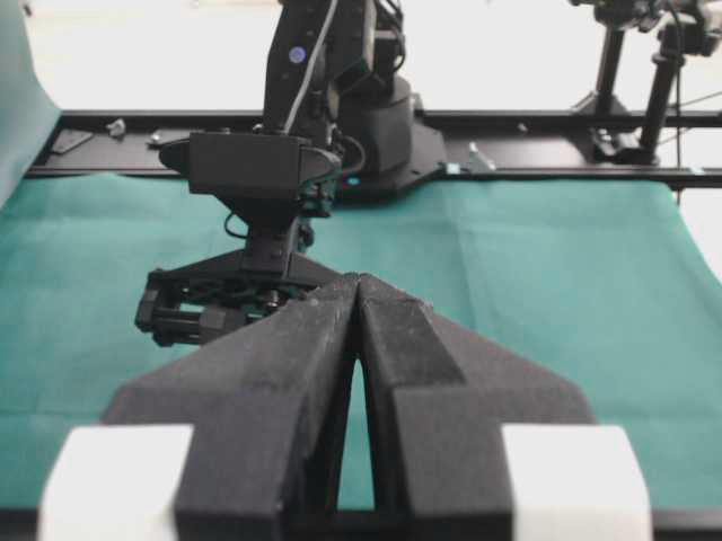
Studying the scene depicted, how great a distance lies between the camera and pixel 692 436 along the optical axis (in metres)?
0.460

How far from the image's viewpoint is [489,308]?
1.789 feet

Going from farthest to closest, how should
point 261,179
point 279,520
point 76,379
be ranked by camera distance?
point 76,379
point 261,179
point 279,520

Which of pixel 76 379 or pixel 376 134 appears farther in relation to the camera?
pixel 376 134

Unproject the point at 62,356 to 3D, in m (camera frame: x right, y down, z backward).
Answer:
(-0.197, 0.063, -0.496)

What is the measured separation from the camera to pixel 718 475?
0.438m

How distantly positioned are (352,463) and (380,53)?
36.4 cm

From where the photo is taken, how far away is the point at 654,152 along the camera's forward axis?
76.1 centimetres

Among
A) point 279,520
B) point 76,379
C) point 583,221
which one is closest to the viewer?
point 279,520

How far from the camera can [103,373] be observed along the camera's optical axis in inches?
19.09

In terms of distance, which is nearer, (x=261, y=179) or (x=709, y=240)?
(x=261, y=179)

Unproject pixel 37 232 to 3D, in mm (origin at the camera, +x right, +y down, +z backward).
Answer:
(-268, -29, -618)

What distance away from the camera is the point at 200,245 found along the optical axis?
604 mm

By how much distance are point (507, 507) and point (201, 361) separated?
3.3 centimetres

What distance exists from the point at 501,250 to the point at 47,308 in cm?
36.5

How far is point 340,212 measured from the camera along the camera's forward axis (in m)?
0.655

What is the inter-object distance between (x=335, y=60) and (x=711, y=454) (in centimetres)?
35.1

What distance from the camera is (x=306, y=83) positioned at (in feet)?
1.431

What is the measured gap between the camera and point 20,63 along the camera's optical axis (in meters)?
0.703

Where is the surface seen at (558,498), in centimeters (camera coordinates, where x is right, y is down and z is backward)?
(1.5, 1.6, -5.0)

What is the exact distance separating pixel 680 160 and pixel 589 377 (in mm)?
398

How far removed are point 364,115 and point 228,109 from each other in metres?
0.220

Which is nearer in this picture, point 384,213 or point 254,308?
point 254,308
